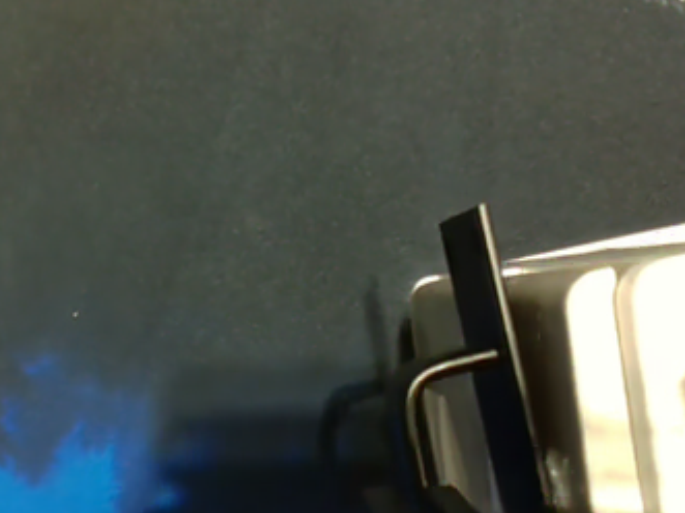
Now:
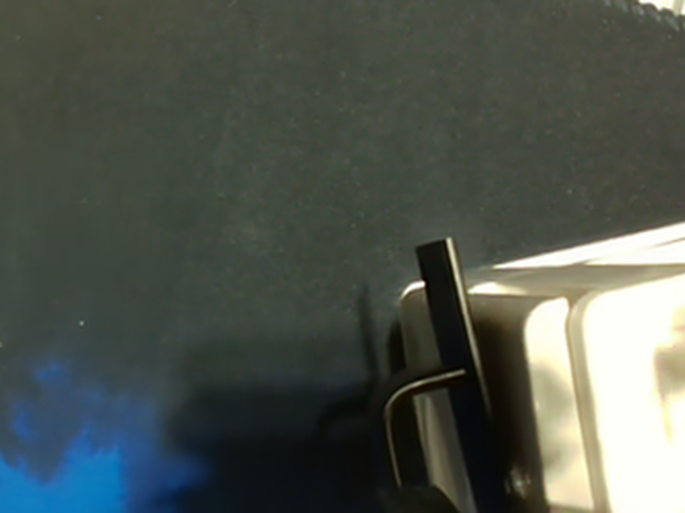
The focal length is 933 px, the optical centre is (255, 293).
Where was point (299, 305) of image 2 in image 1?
[304, 299]
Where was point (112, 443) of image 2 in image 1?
[105, 442]
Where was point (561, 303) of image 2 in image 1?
[608, 272]
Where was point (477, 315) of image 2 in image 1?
[510, 290]
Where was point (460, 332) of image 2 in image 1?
[492, 308]
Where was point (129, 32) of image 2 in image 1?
[131, 10]
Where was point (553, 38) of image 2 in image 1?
[572, 25]
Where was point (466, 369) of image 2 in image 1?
[498, 349]
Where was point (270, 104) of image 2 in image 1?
[277, 88]
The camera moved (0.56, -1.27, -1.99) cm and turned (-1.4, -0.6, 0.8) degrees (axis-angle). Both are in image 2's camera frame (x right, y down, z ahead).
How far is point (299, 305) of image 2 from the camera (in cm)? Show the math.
In image 1: (304, 299)
Lens distortion: small
Corrected for the turn = (304, 299) rotated by (1.4, 0.6, -0.8) degrees = (314, 275)
Parallax in y = 275 - 305 = -30 px
Pixels from centre = 275 - 293 = -18 px
Depth = (focal length × move down - pixels from centre × move ahead) / parallax = (933 × (-1.27) - (-18) × (-1.99)) / (-30) = (-1184.91 - 35.82) / (-30) = -1220.73 / (-30) = 40.7 cm
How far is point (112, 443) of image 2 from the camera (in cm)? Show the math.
In image 1: (105, 442)
Lens distortion: small
Corrected for the turn = (105, 442) rotated by (1.4, 0.6, -0.8) degrees = (117, 420)
Parallax in y = 420 - 443 = -23 px
Pixels from centre = 420 - 293 = 127 px
Depth = (focal length × move down - pixels from centre × move ahead) / parallax = (933 × (-1.27) - 127 × (-1.99)) / (-23) = (-1184.91 - (-252.73)) / (-23) = -932.18 / (-23) = 40.5 cm
